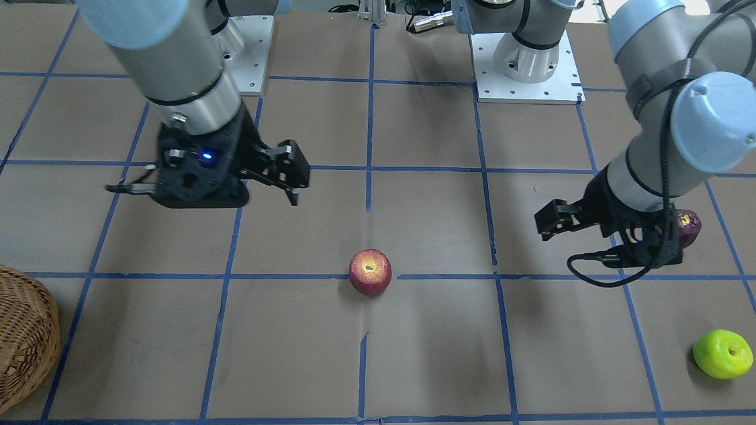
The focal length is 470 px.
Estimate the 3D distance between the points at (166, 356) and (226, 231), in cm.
23.6
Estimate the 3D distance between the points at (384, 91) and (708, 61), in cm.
74.3
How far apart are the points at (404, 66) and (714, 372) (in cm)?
87.0
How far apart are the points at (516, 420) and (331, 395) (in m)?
0.298
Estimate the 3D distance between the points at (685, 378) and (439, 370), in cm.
41.9
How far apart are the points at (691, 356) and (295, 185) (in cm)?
72.5
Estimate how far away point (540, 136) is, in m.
1.038
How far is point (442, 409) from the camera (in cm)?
74.6
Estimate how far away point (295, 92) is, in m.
1.060
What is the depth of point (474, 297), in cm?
84.0
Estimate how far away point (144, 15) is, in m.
0.324
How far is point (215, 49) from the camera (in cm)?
38.5
